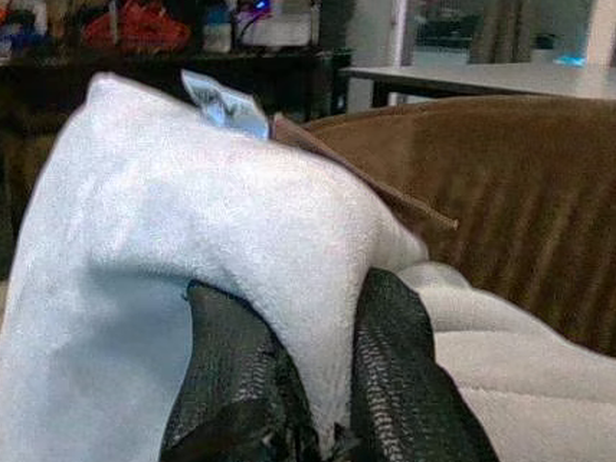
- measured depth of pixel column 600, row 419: 10.4 cm.
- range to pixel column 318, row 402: 6.5 cm.
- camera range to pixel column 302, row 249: 7.5 cm.
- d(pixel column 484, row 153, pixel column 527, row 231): 11.5 cm.
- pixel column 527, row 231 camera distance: 67.9 cm.
